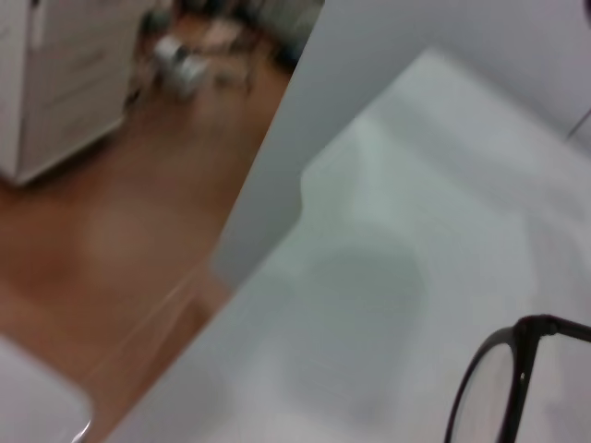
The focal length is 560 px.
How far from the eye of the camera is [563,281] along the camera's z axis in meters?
0.546

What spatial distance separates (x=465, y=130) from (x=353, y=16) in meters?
0.253

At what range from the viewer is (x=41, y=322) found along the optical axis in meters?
1.160

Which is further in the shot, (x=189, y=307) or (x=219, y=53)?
(x=219, y=53)

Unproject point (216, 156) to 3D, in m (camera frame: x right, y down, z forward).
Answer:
(-0.267, -0.209, 1.754)

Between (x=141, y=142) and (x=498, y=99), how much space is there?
3.742ft

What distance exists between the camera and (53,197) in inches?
54.04

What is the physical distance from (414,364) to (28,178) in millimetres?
1236

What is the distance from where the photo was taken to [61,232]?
4.336 ft

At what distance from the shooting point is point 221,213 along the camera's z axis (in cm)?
160.7

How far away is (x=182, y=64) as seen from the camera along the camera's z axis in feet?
6.114

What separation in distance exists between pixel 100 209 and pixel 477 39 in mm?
1020

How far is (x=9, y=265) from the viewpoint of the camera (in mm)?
1213

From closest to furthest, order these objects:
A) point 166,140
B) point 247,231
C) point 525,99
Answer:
point 525,99, point 247,231, point 166,140

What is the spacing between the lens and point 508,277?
508 mm

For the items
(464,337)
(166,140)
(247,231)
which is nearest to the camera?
(464,337)

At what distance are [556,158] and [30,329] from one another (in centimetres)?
101.3

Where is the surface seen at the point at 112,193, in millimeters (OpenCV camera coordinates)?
(-494, -77, 1464)

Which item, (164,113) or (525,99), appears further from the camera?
(164,113)

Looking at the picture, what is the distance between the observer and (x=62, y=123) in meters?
1.340

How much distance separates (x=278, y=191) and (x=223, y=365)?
28.78 inches

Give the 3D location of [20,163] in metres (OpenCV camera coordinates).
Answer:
(-0.646, -0.136, 1.300)

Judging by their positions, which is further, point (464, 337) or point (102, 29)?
point (102, 29)
